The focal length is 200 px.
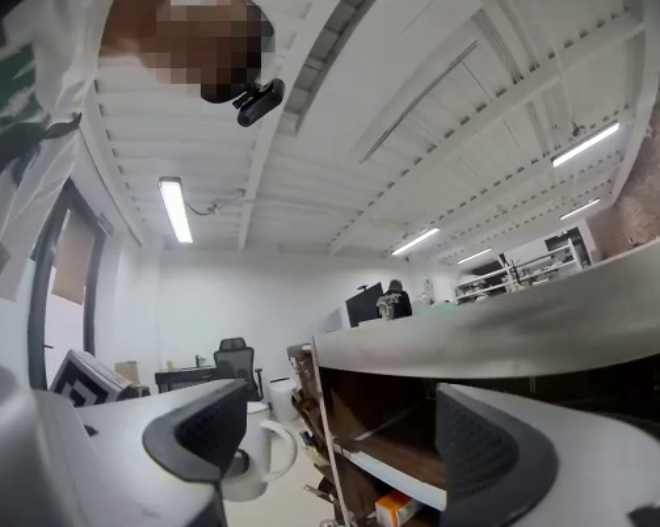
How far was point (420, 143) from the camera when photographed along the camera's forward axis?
2059 millimetres

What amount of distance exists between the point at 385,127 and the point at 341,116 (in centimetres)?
42.1

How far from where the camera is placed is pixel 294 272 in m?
3.795

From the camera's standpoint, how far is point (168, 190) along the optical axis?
4.980ft

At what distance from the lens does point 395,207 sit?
3.315 metres

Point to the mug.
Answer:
(260, 456)

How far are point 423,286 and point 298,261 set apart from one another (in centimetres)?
363.2

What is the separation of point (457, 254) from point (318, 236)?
155.81 inches

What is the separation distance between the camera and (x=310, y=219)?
129.27 inches

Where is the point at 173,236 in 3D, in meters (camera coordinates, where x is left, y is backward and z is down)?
(2.647, -2.912, -0.508)

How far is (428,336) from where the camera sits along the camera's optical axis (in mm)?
204

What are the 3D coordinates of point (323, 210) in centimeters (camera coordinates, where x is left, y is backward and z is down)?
(10.5, -310.6, -84.1)

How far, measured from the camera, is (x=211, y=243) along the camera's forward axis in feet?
10.531

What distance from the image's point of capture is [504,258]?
13.546 feet

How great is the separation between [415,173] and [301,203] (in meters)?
1.629

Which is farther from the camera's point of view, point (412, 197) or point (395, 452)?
point (412, 197)

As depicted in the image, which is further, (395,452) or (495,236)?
(495,236)

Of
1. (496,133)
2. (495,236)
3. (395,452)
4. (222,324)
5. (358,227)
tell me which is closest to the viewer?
(395,452)

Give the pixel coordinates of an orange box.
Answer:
[395,514]
